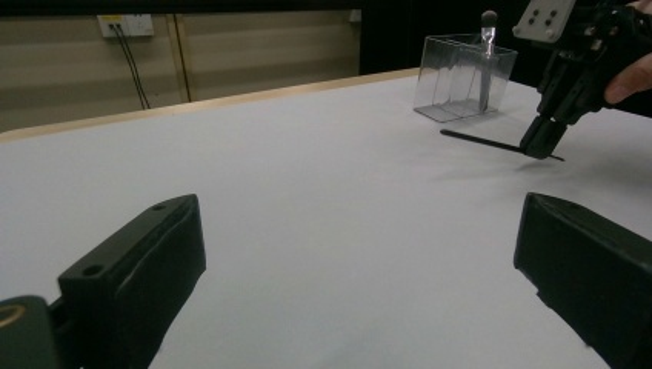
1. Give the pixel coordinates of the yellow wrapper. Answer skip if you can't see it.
skip
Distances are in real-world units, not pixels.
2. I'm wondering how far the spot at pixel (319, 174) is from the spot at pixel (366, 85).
307 mm.
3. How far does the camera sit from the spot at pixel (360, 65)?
1509 mm.
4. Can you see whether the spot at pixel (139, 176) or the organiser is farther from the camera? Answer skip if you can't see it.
The organiser.
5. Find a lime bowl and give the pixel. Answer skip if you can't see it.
skip
